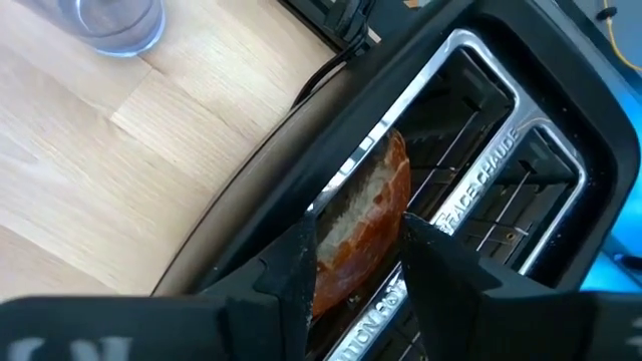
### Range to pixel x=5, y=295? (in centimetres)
21.1 centimetres.

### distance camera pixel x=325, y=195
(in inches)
3.8 inches.

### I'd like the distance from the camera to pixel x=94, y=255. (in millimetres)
223 millimetres.

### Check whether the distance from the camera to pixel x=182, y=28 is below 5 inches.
No.

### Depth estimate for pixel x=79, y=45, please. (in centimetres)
21.7 centimetres.

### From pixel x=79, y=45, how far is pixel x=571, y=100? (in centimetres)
28.3 centimetres.

